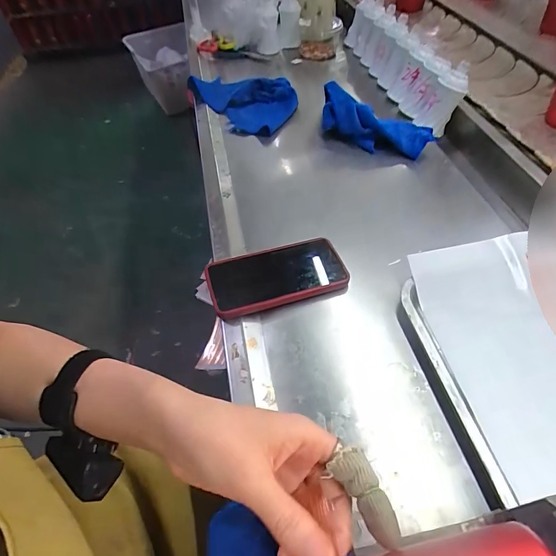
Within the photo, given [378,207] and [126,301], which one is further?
[126,301]

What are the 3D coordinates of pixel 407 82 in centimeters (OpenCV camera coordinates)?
(26.7, -40.2, 77.0)

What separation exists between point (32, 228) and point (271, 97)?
1.421 meters

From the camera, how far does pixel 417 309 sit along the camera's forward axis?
0.434 metres

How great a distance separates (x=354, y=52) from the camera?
100.5cm

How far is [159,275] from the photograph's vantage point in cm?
145.4

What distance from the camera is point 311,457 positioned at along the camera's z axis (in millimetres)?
243

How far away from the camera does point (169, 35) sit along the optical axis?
6.979 feet

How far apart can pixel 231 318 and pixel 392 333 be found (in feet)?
0.596

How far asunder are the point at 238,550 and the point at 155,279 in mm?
1287

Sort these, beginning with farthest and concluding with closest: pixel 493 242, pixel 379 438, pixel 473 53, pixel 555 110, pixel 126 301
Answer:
1. pixel 126 301
2. pixel 473 53
3. pixel 555 110
4. pixel 493 242
5. pixel 379 438

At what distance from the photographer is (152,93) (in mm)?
2099

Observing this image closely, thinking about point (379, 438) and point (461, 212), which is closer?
point (379, 438)

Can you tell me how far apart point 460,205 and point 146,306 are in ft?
3.690

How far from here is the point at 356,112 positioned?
0.663 metres

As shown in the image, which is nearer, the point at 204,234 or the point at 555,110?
the point at 555,110

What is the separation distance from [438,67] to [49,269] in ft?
5.131

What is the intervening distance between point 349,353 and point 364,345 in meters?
0.020

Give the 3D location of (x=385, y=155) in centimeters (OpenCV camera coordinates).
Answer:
(19.8, -22.4, 68.7)

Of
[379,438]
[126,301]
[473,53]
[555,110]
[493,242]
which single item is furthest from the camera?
[126,301]

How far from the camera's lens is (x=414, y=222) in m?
0.740

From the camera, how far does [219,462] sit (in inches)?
8.27

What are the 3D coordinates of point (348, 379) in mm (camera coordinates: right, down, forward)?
(73, 105, 387)
